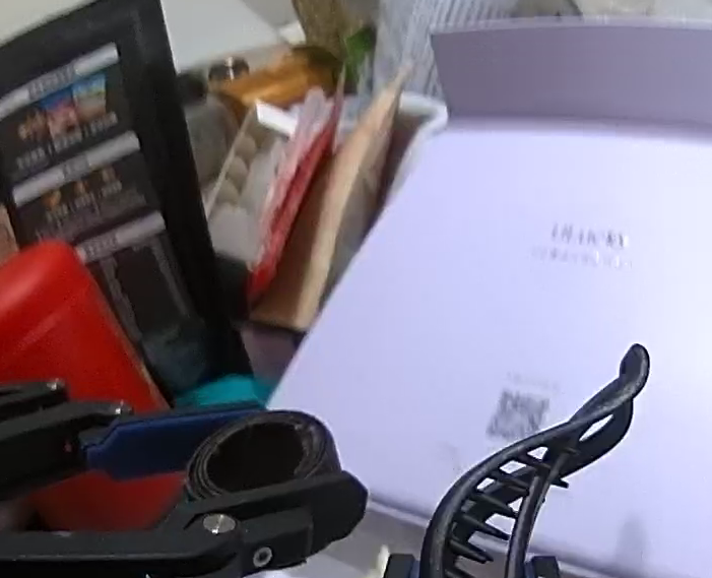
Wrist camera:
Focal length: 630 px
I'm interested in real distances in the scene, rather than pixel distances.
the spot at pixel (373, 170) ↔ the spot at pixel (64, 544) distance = 28cm
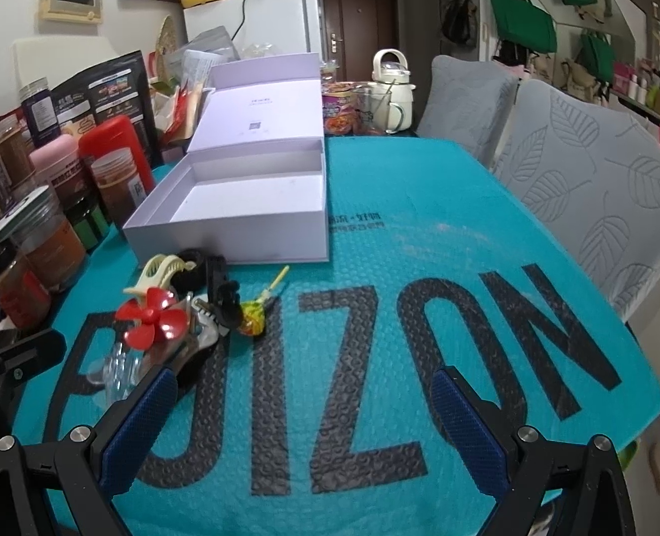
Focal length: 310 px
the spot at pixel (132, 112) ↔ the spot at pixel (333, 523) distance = 65cm
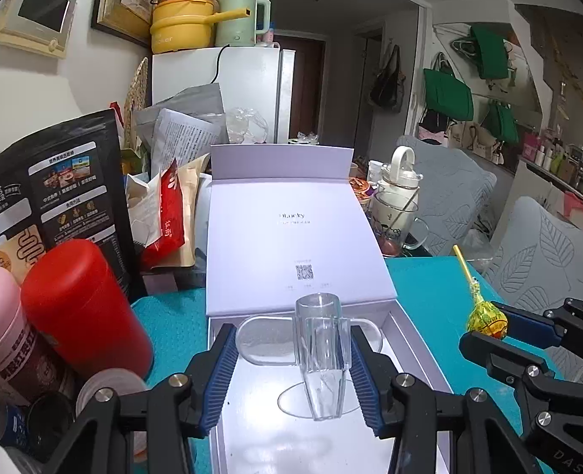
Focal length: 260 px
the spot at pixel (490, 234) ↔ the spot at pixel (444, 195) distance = 124cm
